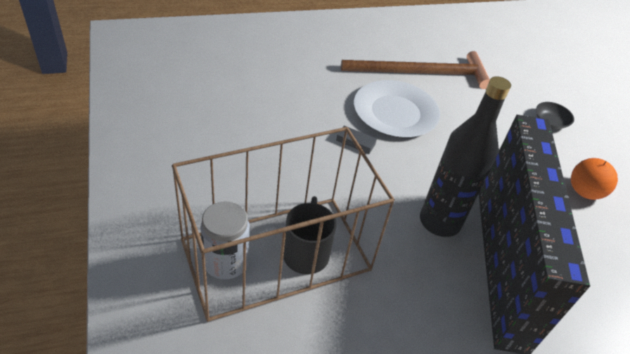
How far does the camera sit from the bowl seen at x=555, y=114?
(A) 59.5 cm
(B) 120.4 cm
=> B
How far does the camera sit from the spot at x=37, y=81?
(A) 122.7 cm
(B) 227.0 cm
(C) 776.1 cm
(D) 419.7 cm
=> B
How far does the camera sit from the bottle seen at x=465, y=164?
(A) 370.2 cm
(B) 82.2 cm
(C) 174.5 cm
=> B
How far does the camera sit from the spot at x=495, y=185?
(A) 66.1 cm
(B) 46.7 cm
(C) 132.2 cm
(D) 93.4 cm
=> D
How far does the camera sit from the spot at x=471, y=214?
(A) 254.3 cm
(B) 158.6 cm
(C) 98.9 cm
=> C
